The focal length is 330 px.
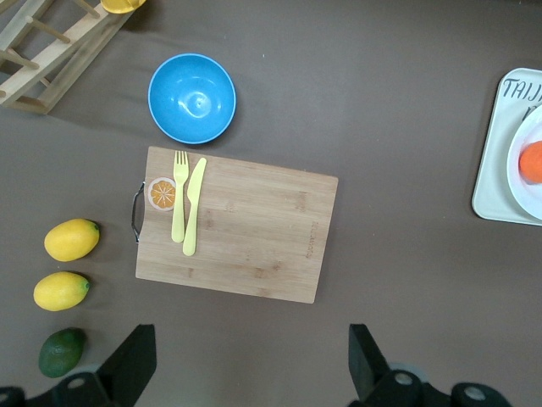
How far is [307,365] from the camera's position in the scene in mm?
646

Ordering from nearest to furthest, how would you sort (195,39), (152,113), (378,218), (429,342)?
(152,113), (195,39), (378,218), (429,342)

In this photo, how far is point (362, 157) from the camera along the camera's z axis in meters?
0.58

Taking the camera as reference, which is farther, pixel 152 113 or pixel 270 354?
pixel 270 354

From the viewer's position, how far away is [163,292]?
61.2cm

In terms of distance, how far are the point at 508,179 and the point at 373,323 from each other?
0.36 metres

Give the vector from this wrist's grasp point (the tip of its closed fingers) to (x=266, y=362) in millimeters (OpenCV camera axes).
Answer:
(-4, 242, 478)

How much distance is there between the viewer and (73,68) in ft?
1.74

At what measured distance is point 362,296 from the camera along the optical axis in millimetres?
626

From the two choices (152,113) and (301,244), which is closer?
(152,113)

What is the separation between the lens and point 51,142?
1.845ft

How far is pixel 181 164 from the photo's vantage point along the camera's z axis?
0.56 m

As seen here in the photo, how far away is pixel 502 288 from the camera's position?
633 millimetres

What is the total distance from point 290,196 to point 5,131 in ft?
1.65

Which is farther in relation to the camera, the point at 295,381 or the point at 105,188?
the point at 295,381

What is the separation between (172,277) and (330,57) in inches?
18.72

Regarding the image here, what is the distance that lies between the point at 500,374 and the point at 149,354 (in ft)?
2.56

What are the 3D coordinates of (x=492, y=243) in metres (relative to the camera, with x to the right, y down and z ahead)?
(0.415, 0.069, 0.618)

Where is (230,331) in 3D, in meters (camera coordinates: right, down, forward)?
(-0.082, 0.238, 0.629)

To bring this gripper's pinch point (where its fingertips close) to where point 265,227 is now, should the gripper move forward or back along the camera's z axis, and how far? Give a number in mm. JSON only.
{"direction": "forward", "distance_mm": 419}

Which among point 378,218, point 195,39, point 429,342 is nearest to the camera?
point 195,39

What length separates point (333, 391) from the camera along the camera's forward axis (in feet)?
2.16

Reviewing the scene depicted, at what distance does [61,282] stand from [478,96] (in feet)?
2.60

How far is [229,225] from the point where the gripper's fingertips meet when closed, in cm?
42.2

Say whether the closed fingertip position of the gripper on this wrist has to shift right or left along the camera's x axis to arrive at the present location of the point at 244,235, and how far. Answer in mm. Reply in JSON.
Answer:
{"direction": "left", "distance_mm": 42}

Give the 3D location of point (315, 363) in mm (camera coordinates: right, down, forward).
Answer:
(83, 308, 646)

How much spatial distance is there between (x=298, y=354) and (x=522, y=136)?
1.897ft
